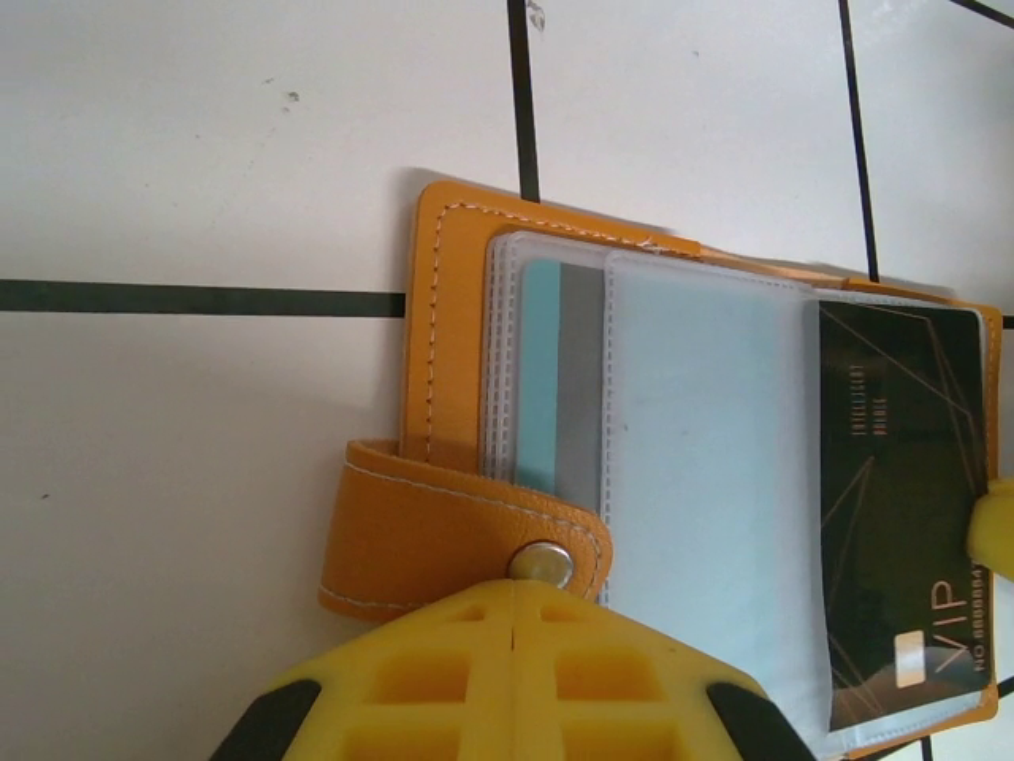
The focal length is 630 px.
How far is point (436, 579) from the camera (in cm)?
8.6
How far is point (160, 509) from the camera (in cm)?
8.2
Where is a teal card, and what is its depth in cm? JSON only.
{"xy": [542, 382], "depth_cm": 10.0}
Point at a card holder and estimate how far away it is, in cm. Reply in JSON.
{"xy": [452, 351], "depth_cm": 9.7}
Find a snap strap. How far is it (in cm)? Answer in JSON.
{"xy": [461, 531], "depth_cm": 8.6}
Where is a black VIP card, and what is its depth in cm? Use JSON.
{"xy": [895, 525], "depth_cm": 13.0}
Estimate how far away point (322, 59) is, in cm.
9.7
